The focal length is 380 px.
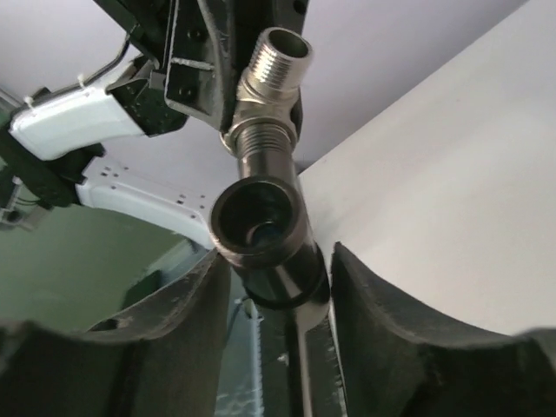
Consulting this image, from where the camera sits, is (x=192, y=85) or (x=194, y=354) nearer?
(x=194, y=354)

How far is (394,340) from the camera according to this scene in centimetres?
6.6

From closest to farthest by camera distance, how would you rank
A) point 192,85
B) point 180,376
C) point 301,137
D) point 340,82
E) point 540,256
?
point 180,376 < point 192,85 < point 540,256 < point 340,82 < point 301,137

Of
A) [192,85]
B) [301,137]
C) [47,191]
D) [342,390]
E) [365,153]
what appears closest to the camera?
[192,85]

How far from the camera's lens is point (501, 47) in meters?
0.57

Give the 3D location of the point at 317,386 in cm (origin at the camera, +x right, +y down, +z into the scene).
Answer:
(4.7, 20.9, 43.8)

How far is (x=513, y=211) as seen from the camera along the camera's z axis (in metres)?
0.40

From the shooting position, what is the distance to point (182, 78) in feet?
0.66

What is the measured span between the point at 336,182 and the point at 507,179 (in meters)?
0.28

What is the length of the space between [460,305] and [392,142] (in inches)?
12.57

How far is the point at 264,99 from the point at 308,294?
71 mm

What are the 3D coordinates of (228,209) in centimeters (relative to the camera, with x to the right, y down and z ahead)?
(-1.4, 0.0, 10.5)

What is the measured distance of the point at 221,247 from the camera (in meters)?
0.10

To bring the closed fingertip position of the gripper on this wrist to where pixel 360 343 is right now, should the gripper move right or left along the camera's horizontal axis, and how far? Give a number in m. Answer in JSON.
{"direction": "right", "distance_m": 0.019}

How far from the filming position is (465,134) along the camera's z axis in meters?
0.52

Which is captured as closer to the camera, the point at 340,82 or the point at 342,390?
the point at 342,390

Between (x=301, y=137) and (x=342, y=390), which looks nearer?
(x=342, y=390)

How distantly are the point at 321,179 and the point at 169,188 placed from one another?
299mm

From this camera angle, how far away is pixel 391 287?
99 millimetres

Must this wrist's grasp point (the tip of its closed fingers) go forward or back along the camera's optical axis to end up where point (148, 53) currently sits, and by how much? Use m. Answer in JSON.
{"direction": "forward", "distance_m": 0.143}

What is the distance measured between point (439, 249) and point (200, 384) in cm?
40.3

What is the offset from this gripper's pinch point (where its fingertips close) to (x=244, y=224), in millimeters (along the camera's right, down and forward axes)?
(-11, -12, -41)

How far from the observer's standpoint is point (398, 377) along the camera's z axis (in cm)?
6.4

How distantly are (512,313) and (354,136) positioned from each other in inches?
17.40

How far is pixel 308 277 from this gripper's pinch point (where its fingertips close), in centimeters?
4.1

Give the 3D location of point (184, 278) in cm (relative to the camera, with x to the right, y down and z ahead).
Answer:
(-2.6, 2.0, 10.6)

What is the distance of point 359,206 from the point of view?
58.3 centimetres
